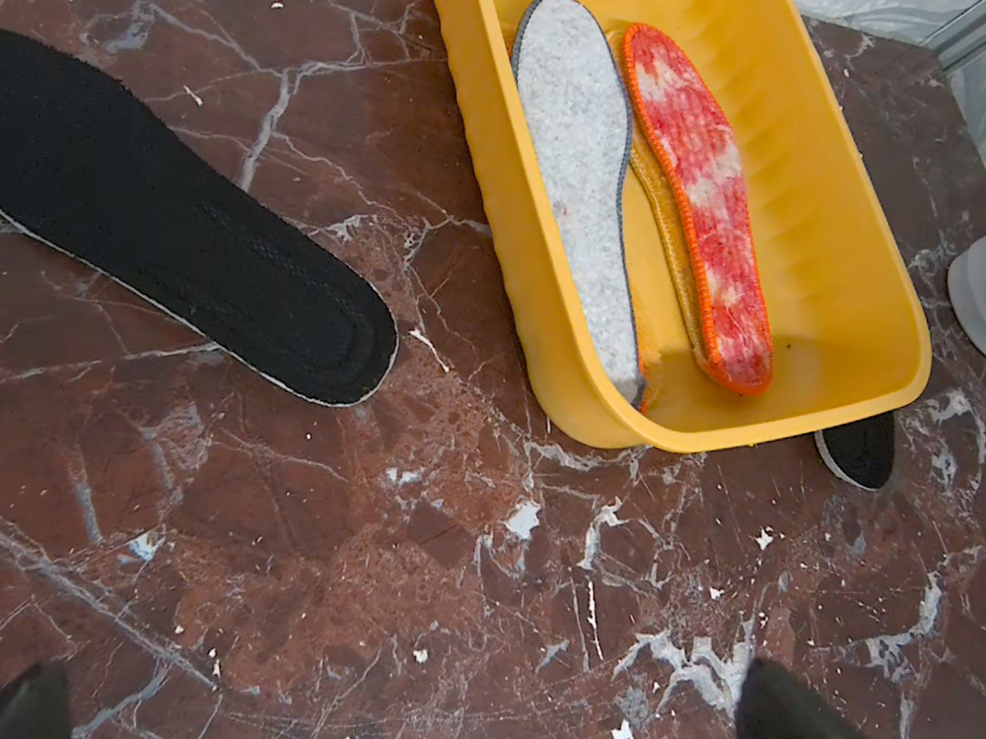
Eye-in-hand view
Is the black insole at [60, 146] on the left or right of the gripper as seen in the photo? Left.
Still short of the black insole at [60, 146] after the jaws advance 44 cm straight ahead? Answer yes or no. No.
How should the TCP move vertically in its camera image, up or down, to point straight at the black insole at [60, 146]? Up.
